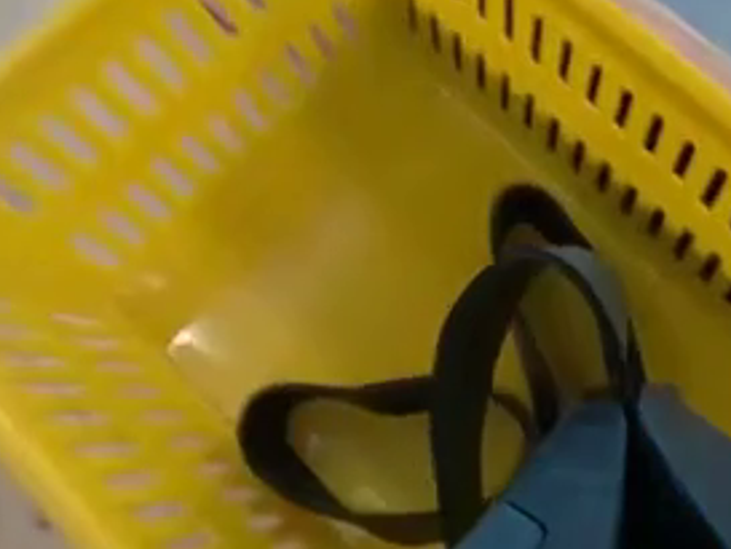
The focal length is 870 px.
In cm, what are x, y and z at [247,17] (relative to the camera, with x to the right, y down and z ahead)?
(-2.2, -5.0, 17.6)

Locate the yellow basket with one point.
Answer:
(402,220)

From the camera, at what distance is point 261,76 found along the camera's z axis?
0.617 ft

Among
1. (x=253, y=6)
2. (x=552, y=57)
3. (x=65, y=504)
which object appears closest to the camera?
(x=65, y=504)

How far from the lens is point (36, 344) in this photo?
0.533ft

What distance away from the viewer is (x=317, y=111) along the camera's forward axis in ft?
0.656

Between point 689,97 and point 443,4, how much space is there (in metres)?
0.065

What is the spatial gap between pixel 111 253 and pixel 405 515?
8.0 centimetres

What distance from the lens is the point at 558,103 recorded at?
165mm

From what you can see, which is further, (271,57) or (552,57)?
(271,57)

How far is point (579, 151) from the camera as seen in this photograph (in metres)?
0.174

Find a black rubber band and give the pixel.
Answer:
(477, 362)

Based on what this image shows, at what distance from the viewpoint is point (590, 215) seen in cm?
18.2

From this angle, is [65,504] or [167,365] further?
[167,365]

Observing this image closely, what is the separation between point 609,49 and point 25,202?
0.106m

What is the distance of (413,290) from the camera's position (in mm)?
186

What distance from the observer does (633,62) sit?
0.134 m

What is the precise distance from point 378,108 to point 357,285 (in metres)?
0.040

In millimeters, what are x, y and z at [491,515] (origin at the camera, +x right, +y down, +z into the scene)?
(10, 19, 70)
